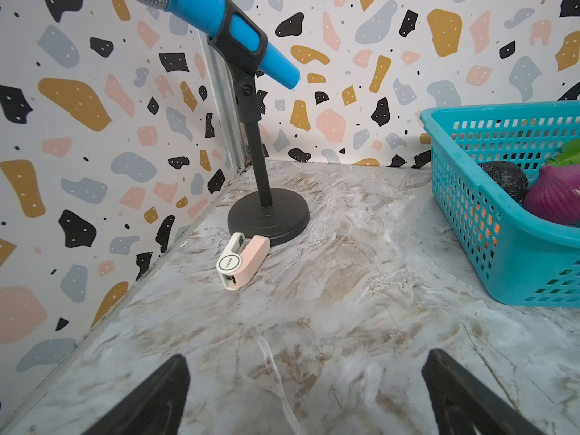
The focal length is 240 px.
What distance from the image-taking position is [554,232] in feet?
0.446

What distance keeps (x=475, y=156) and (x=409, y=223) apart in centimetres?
14.3

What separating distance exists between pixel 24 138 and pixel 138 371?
8.76 inches

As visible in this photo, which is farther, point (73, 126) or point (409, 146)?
point (409, 146)

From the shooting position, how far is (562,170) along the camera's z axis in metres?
0.250

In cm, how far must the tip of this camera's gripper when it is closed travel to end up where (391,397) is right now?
12.1

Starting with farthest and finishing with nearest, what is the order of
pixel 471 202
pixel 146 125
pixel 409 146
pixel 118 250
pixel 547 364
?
pixel 409 146
pixel 146 125
pixel 118 250
pixel 471 202
pixel 547 364

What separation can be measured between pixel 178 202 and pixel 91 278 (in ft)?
0.500

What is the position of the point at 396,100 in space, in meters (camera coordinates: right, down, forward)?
(0.183, -0.185, 0.415)

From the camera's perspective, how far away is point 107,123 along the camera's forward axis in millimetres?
307

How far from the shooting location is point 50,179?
26.1cm

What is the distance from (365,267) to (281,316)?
4.08 inches

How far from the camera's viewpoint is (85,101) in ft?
0.937

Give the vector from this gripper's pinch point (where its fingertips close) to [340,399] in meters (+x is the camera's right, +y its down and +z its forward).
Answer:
(0.032, 0.068, 0.079)

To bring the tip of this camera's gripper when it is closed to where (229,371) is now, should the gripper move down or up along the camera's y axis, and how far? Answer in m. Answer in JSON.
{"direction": "down", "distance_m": 0.061}

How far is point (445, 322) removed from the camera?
203 millimetres

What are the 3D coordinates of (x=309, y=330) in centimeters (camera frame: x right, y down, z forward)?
(1.8, 9.5, 21.4)

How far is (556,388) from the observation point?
15.6 cm

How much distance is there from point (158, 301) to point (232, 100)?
0.370m

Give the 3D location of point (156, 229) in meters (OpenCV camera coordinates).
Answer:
(-0.196, 0.018, 0.376)

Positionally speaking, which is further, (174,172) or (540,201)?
(174,172)

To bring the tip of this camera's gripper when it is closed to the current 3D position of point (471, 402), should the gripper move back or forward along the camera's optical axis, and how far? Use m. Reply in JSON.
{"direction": "back", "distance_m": 0.028}

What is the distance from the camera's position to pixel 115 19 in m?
0.309

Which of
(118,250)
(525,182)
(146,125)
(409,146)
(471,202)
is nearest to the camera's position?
(471,202)

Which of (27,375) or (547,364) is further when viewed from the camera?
(27,375)

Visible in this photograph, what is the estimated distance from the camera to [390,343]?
196 mm

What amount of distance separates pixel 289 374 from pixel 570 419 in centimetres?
19.0
